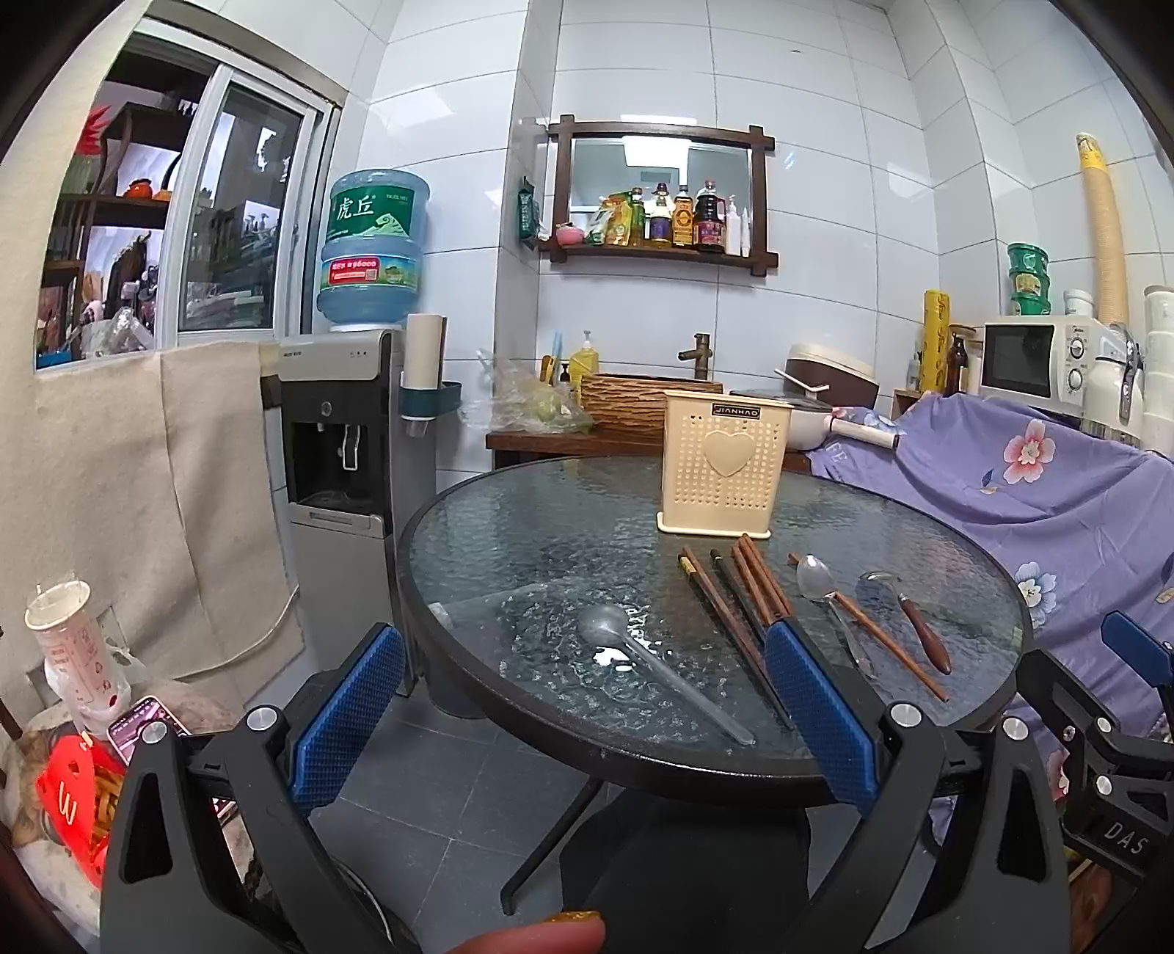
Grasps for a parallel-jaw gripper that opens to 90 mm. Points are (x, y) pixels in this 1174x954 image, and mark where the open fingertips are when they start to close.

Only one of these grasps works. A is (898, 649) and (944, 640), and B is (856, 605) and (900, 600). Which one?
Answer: A

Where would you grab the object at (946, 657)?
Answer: [[895, 641], [947, 643]]

